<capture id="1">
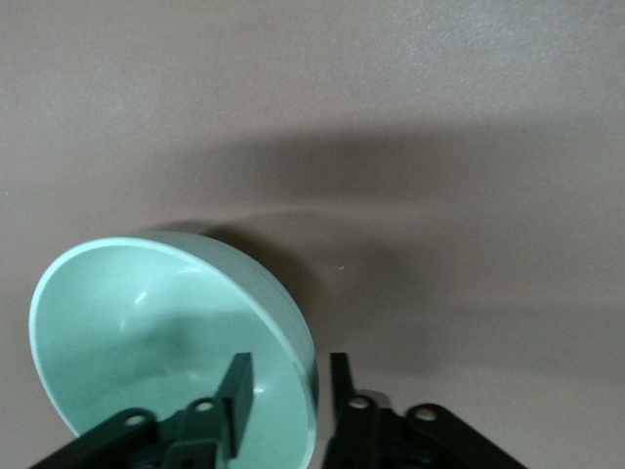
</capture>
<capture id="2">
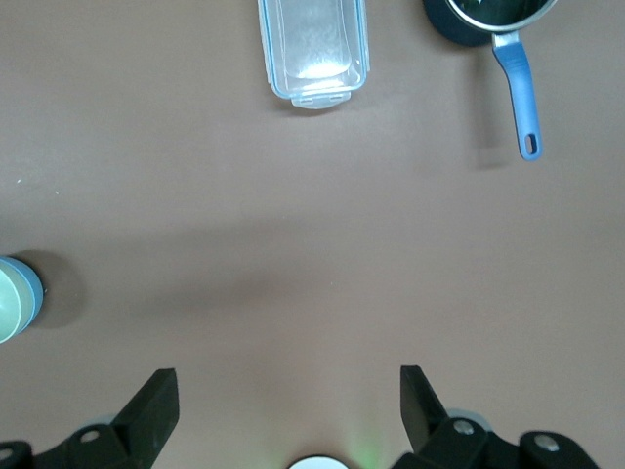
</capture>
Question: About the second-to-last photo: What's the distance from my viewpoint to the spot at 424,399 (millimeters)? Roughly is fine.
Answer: 186

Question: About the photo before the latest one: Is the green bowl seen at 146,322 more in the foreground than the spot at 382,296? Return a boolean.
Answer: False

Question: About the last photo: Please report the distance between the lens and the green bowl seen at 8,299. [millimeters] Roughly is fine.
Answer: 550

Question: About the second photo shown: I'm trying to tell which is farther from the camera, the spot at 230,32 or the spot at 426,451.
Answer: spot at 230,32

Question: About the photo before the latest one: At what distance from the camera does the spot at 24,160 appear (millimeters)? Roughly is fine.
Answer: 207

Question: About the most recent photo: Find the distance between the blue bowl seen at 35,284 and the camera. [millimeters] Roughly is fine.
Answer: 582

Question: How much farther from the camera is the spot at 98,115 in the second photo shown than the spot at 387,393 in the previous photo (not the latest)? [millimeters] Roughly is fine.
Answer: 387

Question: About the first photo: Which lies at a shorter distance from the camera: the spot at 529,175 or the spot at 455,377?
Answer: spot at 529,175

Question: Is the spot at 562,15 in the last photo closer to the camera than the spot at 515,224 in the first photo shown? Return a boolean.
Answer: False

